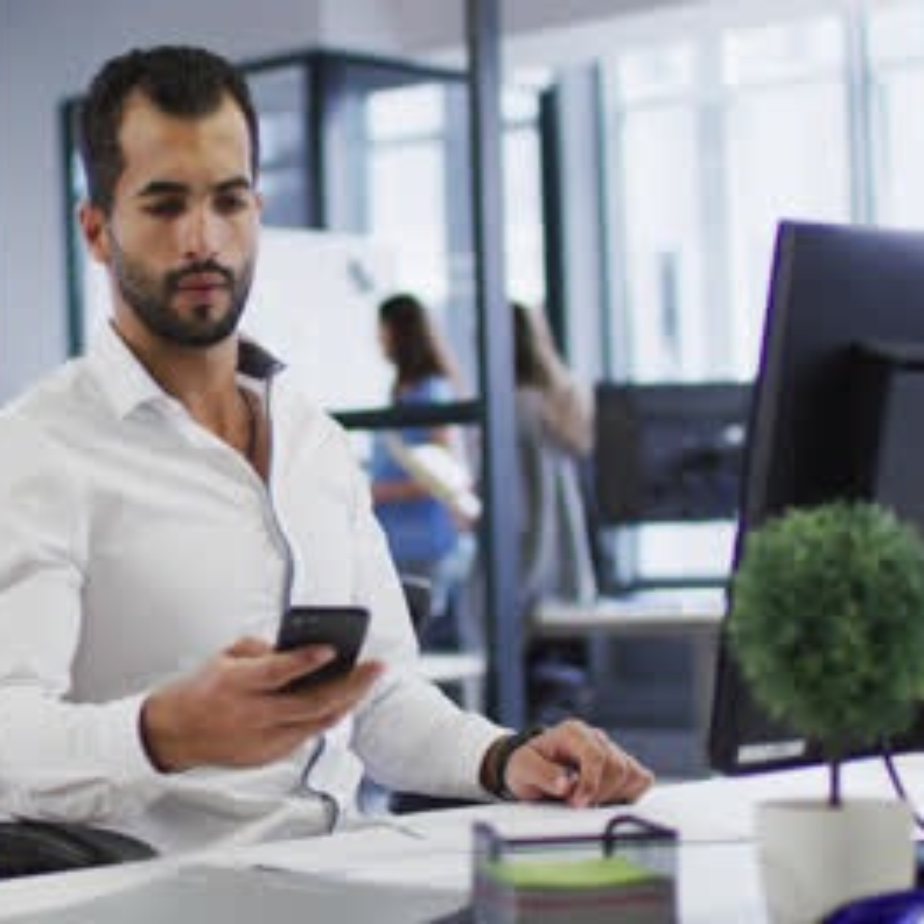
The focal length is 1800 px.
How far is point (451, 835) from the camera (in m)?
1.485
